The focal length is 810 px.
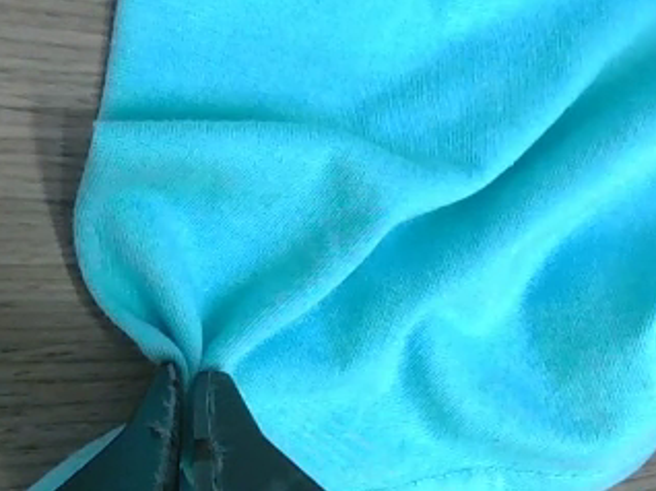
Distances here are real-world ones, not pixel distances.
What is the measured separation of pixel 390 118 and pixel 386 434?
0.064 m

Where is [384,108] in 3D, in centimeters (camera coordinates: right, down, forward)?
(1.0, -2.6, 16.2)

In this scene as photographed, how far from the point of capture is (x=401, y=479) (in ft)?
0.566

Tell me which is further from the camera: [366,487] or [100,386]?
[366,487]

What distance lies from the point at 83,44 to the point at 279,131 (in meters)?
0.038

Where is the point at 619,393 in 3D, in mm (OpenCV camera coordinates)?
(62, 32, 183)

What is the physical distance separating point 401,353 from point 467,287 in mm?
19

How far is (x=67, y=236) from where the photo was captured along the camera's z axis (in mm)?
135

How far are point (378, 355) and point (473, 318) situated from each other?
2.4 centimetres

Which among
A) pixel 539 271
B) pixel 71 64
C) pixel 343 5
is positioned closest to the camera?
pixel 71 64

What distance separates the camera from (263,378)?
0.499ft

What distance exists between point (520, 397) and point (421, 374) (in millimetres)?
24

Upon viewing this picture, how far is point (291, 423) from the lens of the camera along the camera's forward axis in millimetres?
157

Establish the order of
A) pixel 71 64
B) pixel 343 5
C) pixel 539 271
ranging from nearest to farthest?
pixel 71 64 < pixel 343 5 < pixel 539 271

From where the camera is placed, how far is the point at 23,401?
0.133 m

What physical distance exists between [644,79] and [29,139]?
0.425 ft

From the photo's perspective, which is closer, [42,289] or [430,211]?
[42,289]

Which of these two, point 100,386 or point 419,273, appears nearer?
point 100,386

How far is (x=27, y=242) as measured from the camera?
131mm

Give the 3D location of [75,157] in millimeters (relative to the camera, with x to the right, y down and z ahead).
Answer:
(-43, -15, 135)

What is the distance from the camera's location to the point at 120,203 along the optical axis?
135 mm

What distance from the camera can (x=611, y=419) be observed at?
0.184 m

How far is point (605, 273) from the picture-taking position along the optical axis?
18.5 centimetres
